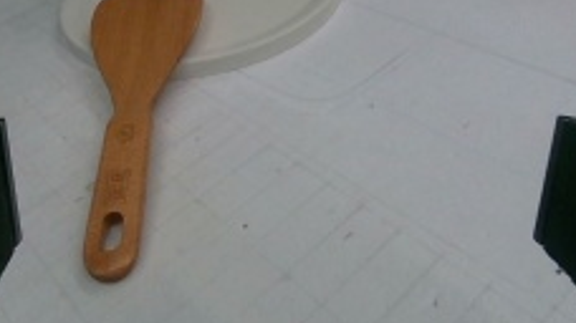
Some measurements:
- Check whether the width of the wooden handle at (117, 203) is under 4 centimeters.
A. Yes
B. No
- A. Yes
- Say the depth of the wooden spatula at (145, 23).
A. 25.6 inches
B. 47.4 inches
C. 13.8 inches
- C. 13.8 inches
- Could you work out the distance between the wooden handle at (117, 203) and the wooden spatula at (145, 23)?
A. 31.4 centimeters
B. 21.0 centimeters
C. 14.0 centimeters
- C. 14.0 centimeters
